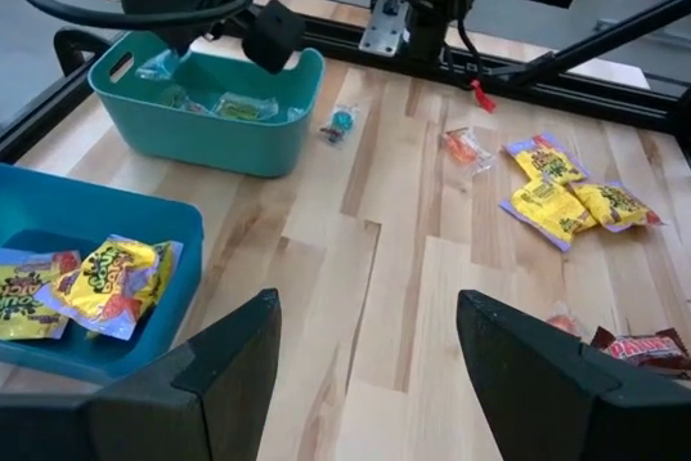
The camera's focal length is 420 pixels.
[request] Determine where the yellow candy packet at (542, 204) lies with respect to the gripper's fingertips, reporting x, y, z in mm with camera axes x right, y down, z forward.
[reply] 208, -51, 322
